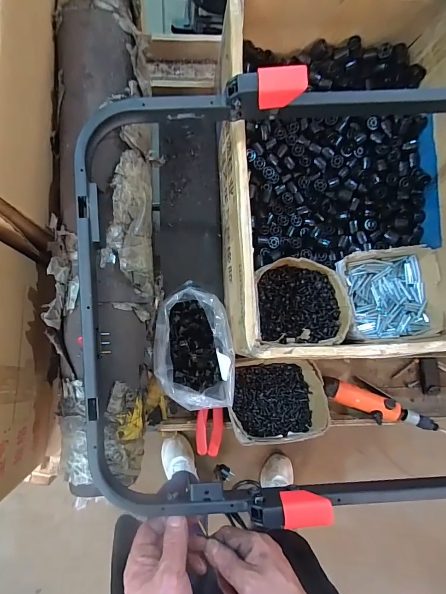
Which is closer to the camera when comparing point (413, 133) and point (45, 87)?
point (45, 87)

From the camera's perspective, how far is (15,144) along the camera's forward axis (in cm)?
38.2

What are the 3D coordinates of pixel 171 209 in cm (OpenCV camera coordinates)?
(-10.1, -15.9, 65.2)

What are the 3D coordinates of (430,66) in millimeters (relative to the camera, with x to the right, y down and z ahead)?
(327, -368, 644)

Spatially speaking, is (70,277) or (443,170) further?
(443,170)

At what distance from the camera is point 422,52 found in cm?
65.7

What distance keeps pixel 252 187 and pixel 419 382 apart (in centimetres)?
49.4

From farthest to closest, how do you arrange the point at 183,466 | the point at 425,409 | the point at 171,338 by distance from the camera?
the point at 183,466, the point at 425,409, the point at 171,338

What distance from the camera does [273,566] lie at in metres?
0.381

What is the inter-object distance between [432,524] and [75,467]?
1758mm

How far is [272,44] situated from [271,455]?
1199 mm

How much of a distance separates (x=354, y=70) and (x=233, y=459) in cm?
121.5

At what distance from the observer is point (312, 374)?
60.7 cm

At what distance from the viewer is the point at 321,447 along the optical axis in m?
1.505

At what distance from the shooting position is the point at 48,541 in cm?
122.5

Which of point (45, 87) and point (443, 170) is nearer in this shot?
point (45, 87)

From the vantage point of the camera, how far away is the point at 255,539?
1.338 ft

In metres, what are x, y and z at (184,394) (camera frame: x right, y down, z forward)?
(-0.066, 0.158, 0.539)

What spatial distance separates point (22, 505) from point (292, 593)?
131.7cm

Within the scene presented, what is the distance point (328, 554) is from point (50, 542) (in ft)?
4.426

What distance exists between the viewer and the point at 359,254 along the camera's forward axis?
59.5 cm

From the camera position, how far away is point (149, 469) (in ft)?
3.992

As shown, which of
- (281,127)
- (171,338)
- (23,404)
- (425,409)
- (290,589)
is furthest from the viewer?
(425,409)
